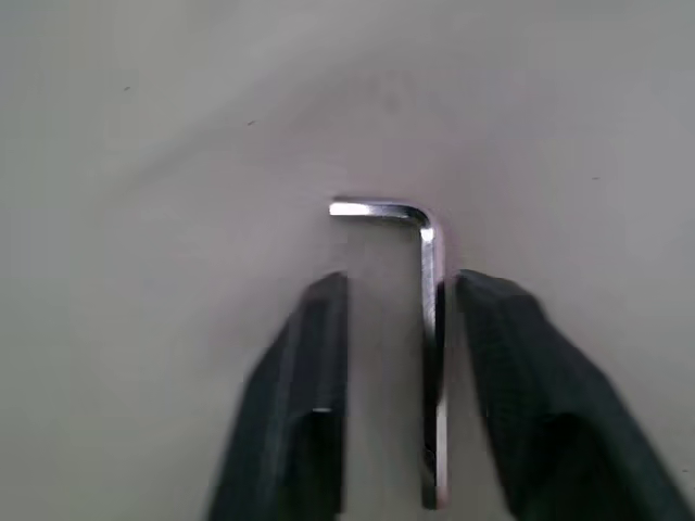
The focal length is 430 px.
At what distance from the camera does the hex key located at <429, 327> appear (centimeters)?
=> approx. 9.1 centimeters
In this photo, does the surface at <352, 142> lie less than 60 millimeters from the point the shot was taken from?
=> no
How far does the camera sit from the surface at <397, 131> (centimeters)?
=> approx. 11.4 centimeters
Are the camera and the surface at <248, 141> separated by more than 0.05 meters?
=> yes
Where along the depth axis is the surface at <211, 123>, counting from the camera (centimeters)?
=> approx. 12.0 centimeters
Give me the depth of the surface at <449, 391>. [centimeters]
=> approx. 9.9 centimeters
